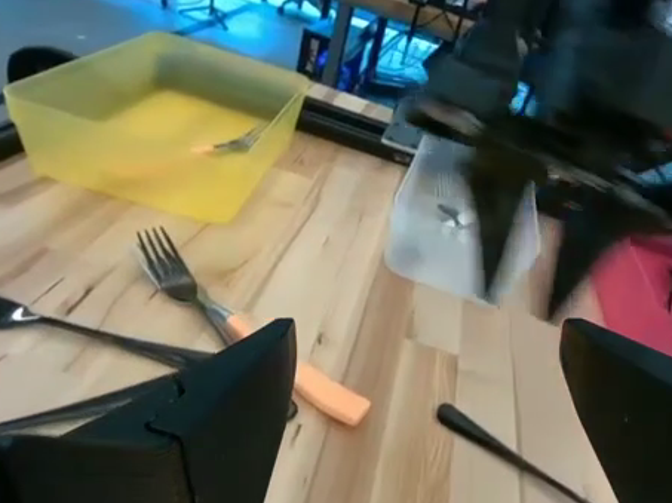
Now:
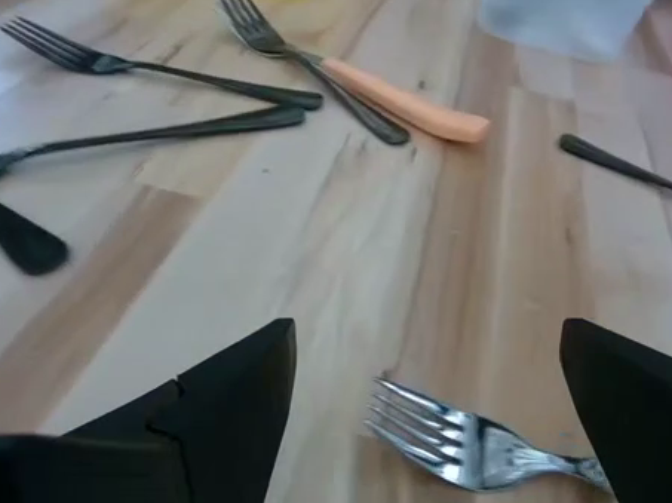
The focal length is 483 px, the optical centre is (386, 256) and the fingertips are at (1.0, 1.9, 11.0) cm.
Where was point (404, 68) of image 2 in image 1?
[306, 319]
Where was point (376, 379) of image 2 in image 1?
out of view
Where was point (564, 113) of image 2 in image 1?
[448, 370]
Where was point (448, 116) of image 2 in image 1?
[335, 394]
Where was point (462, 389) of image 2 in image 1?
out of view
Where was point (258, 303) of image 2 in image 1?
out of view
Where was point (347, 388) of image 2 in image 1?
out of view
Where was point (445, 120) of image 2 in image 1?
[331, 401]
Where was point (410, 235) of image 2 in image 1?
out of view
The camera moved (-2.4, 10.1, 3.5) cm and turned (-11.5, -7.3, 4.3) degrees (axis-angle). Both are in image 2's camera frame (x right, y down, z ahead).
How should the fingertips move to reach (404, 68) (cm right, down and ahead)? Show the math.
Match in image 1: (306, 319)
Lens distortion: small
Without the rotation = (306, 319) rotated by (11.5, 7.3, -4.3) degrees = (370, 225)
Shift in y = 225 - 68 = 157 px
Pixels from centre = 225 - 256 = -31 px
Depth = (focal length · move down - pixels from centre · move ahead) / shift = (483 · 10.1 - (-31) · 3.5) / 157 = (4878.3 - (-108.5)) / 157 = 4986.8 / 157 = 31.8 cm
Right of the camera = (x - centre x) · depth / focal length = (404 - 386) · 31.8 / 483 = 1.2 cm
Down from the camera = (y - centre y) · depth / focal length = (68 - 256) · 31.8 / 483 = -12.4 cm
From the fingertips = (right, down, depth) - fingertips = (1.2, -12.4, 31.8) - (1.0, 1.9, 11.0) = (0.2, -14.3, 20.8) cm
Is that point where the fingertips would close? no
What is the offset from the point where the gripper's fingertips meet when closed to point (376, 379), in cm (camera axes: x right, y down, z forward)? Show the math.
Match in image 1: out of view, so can't triangulate
Estimated depth ≈ 16.6 cm
Right of the camera = (x - centre x) · depth / focal length = (376 - 386) · 16.6 / 483 = -0.3 cm
Down from the camera = (y - centre y) · depth / focal length = (379 - 256) · 16.6 / 483 = 4.2 cm
From the fingertips = (right, down, depth) - fingertips = (-0.3, 4.2, 16.6) - (1.0, 1.9, 11.0) = (-1.3, 2.3, 5.6) cm
Is that point where the fingertips would close? no
